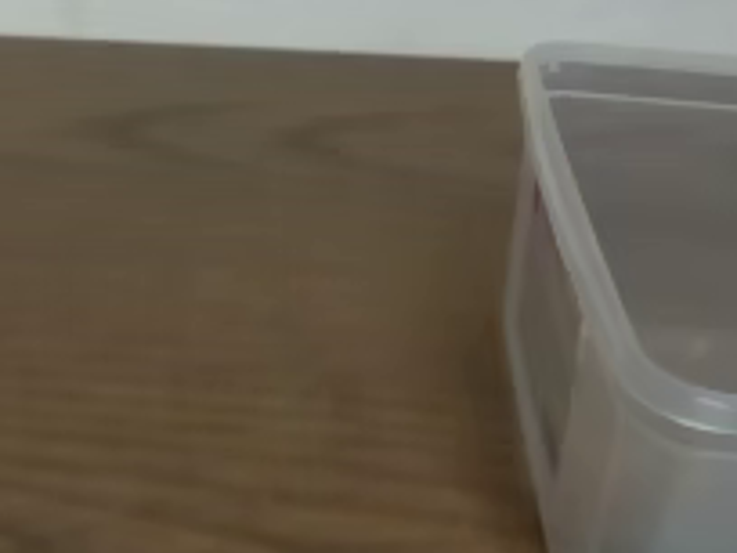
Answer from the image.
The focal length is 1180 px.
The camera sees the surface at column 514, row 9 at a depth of 59.8 cm.
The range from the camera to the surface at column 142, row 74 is 57.2 cm.
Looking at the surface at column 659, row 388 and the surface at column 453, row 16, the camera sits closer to the surface at column 659, row 388.
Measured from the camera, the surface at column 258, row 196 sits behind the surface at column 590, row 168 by 7.6 cm.
